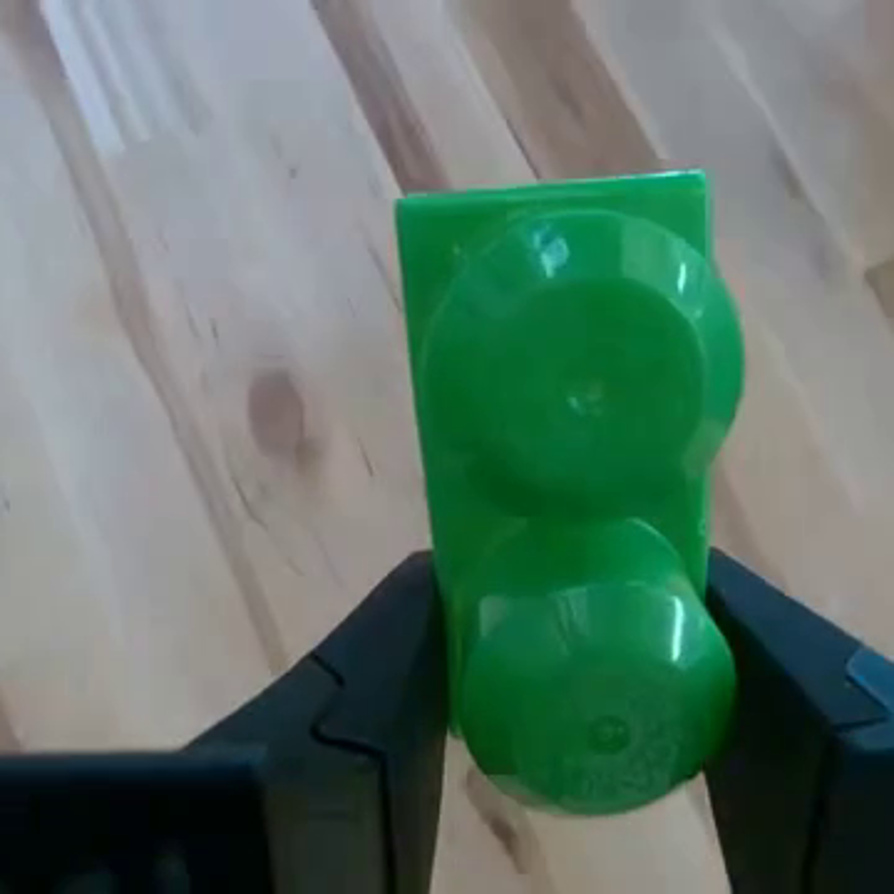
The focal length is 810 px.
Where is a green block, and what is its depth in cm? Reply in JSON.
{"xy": [574, 338], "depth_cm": 7.4}
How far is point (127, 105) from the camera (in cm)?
27.2
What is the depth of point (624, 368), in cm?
7.4
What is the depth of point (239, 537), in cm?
23.6
